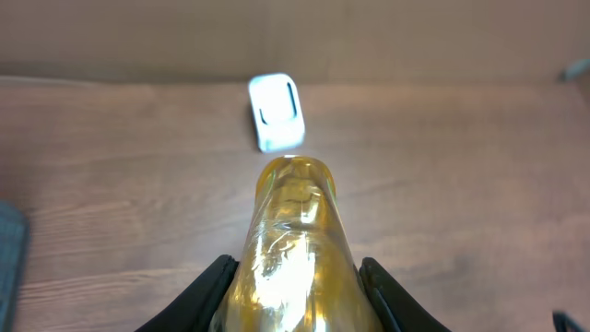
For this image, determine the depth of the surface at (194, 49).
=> 57.7 cm.
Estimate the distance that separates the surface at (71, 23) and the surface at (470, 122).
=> 85.2 cm.
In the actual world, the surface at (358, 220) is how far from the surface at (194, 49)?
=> 46.1 cm.
